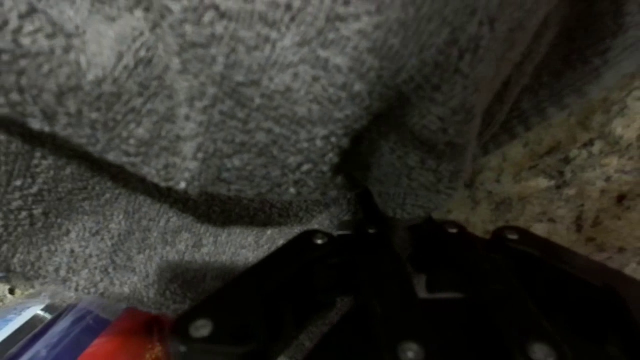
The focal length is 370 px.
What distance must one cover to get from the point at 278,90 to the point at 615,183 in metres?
0.16

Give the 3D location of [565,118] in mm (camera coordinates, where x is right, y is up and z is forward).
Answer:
(102, 26, 154)

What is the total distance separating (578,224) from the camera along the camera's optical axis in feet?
0.55

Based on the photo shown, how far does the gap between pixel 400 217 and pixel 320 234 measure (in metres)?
0.03

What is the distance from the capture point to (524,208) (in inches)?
6.63

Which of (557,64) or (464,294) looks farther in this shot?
(557,64)

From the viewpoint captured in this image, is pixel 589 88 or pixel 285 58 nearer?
pixel 285 58

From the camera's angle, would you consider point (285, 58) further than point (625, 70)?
No

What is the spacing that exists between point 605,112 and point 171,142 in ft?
0.55

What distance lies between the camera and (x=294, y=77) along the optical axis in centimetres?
8.0

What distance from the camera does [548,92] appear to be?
0.14 metres

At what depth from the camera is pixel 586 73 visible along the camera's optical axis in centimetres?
13.6

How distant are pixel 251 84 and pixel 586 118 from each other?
145mm

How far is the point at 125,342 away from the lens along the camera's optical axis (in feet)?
0.45

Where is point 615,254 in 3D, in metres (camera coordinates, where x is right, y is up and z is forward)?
(0.137, -0.034, 0.171)

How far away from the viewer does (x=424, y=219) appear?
13.8 cm

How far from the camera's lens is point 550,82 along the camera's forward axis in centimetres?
13.6
